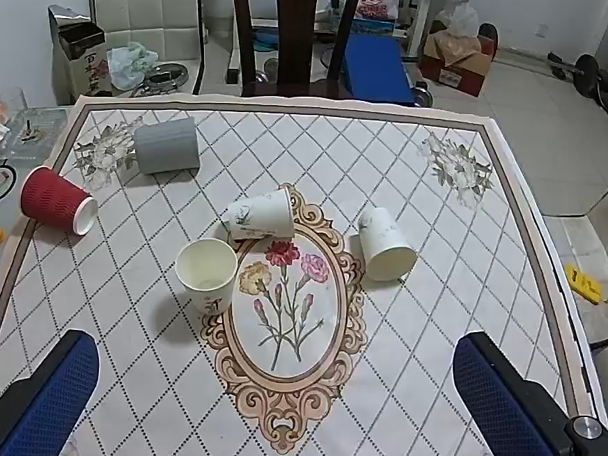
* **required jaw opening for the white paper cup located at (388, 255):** 6 centimeters
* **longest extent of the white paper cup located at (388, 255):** 10 centimeters
